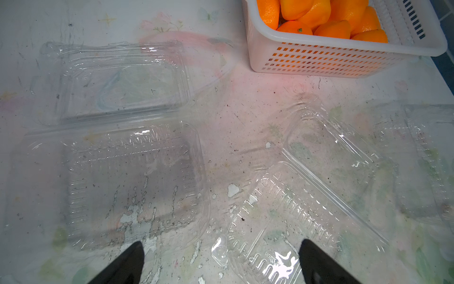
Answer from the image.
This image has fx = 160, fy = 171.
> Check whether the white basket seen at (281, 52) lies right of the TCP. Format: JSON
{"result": true}
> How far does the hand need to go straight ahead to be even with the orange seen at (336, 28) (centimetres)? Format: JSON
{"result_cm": 27.7}
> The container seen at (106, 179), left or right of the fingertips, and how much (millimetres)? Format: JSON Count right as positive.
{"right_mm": -168}
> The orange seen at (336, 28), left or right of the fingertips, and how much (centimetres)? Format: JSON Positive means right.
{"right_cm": 20.1}
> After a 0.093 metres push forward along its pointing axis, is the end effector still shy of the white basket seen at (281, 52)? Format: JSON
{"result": true}
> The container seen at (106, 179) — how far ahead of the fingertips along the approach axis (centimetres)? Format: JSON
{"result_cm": 12.8}
